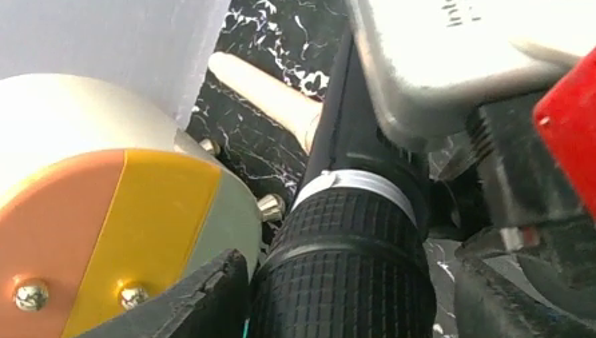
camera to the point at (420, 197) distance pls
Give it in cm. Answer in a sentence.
It's about 17.0 centimeters away.
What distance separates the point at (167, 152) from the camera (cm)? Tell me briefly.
Roughly 43.3 centimeters.
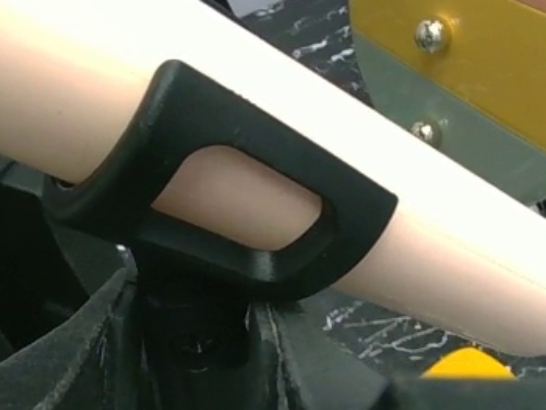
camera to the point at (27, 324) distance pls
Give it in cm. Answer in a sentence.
It's about 17.3 centimeters away.
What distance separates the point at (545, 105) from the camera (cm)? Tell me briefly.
Roughly 39.1 centimeters.
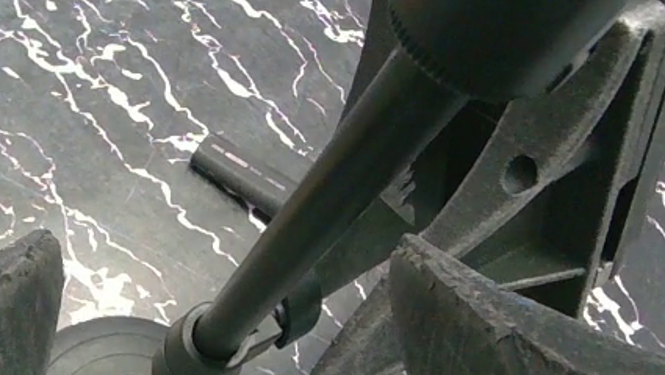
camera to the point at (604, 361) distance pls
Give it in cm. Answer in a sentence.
It's about 8.5 centimeters away.
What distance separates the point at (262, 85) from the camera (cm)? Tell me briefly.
Roughly 42.9 centimeters.
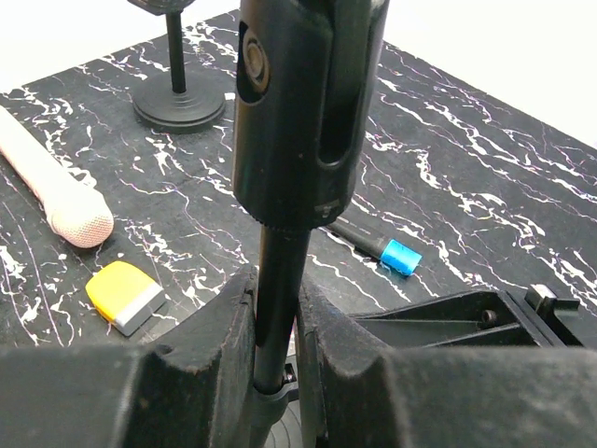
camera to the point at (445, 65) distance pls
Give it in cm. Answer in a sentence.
It's about 66.2 centimeters away.
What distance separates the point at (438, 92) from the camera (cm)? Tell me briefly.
Roughly 61.0 centimeters.
